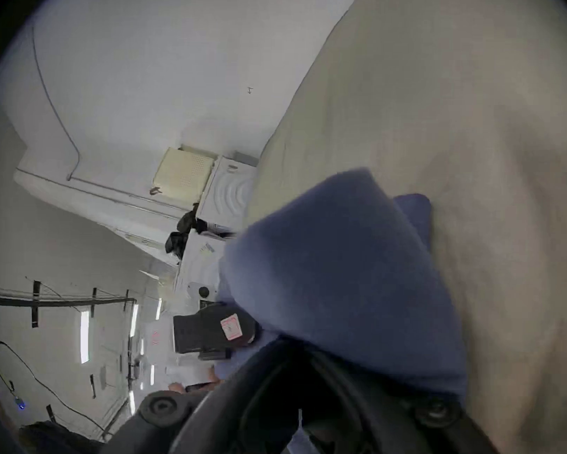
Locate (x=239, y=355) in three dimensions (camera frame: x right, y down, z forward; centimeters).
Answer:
(-4.2, 11.2, 14.9)

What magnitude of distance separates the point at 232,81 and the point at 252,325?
130.6 centimetres

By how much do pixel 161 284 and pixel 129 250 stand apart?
14.860 feet

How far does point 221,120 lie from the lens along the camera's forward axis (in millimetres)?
1301

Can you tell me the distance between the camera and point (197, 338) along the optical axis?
0.155m

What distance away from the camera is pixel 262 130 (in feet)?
4.411

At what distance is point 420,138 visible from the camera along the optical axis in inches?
3.30

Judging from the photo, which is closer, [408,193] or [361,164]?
[408,193]

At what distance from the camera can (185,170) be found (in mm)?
1504

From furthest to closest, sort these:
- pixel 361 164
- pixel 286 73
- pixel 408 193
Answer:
pixel 286 73, pixel 361 164, pixel 408 193

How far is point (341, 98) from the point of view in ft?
0.683

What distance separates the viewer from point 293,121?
51.8 centimetres

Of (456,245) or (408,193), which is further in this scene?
(408,193)

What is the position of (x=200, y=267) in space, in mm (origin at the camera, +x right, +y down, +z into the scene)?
(-535, 252, 1195)

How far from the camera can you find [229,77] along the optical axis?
0.954 m

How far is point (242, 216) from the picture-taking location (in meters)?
1.399

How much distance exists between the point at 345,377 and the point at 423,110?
0.454 feet

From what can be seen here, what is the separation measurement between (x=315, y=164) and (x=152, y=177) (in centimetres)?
251.7

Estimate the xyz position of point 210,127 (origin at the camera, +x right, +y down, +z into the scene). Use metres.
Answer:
(-0.581, -0.773, 1.375)

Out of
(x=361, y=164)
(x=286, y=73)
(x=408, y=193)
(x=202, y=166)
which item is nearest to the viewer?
(x=408, y=193)

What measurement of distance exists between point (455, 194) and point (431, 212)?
1.5 cm

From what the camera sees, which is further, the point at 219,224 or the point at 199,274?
the point at 219,224

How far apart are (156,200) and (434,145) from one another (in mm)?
2514
